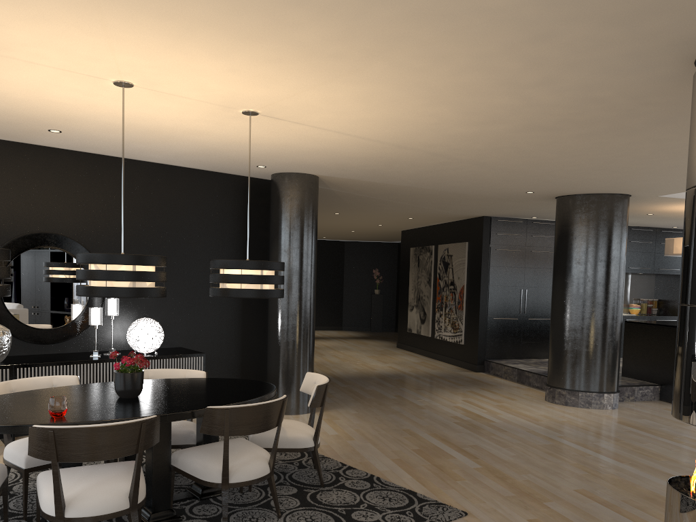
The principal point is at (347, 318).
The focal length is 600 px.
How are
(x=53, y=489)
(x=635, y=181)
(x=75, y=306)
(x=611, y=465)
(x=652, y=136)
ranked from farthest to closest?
(x=635, y=181) > (x=75, y=306) > (x=611, y=465) > (x=652, y=136) > (x=53, y=489)

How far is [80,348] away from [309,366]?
243cm

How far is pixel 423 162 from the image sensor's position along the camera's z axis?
5.89 m

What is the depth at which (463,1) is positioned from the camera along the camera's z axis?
2.50m

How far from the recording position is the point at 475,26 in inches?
108

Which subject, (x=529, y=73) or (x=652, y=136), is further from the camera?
(x=652, y=136)

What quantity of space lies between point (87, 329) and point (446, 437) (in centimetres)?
376

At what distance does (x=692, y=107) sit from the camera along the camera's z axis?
3.06m

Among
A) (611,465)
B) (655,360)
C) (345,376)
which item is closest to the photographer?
(611,465)

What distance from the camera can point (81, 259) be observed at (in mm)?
3578

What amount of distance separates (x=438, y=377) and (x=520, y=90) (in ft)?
21.9

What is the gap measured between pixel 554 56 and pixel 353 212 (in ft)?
24.5

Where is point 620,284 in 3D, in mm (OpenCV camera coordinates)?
(3456, -432, 7617)

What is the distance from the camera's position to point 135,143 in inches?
213

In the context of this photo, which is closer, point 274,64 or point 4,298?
point 274,64

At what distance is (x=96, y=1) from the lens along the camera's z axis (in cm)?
260

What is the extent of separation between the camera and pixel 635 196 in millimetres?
7666

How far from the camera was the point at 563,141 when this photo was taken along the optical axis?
4863 mm

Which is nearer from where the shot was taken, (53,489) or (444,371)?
(53,489)

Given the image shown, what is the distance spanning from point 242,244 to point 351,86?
3653 millimetres

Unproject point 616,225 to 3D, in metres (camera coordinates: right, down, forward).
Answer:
(3.38, -1.16, 7.54)

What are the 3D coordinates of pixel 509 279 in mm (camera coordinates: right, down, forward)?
(2854, -686, 10609)

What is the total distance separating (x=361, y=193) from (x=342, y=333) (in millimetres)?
9544
